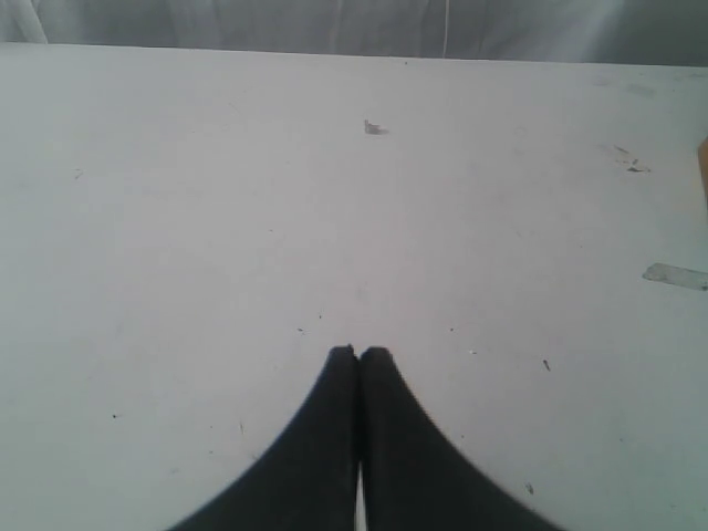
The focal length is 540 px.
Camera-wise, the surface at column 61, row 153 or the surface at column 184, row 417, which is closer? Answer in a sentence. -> The closer one is the surface at column 184, row 417.
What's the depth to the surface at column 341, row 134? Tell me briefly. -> Depth: 52.1 cm.
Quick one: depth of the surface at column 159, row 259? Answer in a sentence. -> The depth is 36.9 cm.
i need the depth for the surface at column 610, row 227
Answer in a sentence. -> It's 41.5 cm away.
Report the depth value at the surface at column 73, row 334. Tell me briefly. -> Roughly 31.5 cm from the viewpoint.
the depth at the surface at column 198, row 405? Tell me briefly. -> 27.9 cm from the camera.
